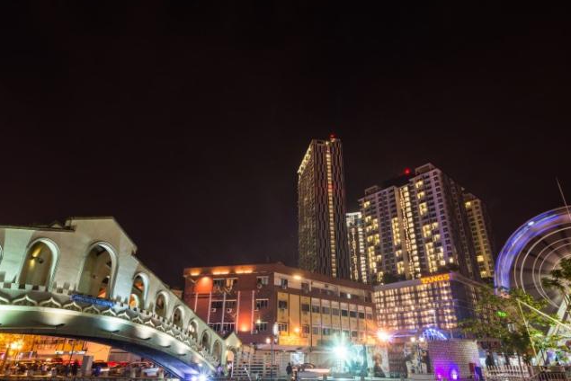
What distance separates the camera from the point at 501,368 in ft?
99.0

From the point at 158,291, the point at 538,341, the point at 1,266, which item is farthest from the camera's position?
the point at 538,341

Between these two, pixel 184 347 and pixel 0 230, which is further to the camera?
pixel 184 347

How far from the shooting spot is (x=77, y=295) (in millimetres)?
21327

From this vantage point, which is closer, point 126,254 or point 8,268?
point 8,268

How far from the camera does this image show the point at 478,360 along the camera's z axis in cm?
3390

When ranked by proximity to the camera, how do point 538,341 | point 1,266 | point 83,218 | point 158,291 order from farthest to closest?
point 538,341
point 158,291
point 83,218
point 1,266

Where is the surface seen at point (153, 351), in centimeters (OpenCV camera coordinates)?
(-1166, 1435, 3009)

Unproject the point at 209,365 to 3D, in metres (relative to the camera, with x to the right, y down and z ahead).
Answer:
(-7.99, 18.61, 35.93)

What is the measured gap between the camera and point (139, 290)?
91.1 ft

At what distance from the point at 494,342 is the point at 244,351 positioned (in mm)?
54999

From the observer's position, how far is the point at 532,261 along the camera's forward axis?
4280 centimetres

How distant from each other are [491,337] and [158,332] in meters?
42.9

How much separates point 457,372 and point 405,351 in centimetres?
1929

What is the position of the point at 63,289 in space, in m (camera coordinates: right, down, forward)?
(-13.42, 6.10, 20.98)

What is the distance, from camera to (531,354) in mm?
39706

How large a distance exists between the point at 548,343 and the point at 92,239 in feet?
144

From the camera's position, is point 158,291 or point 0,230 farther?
point 158,291

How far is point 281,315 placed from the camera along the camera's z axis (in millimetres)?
77028

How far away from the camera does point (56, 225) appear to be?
22.3 meters

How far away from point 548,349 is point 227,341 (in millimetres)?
38813

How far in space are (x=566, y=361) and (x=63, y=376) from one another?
2343 inches

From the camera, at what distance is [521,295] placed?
40.0m
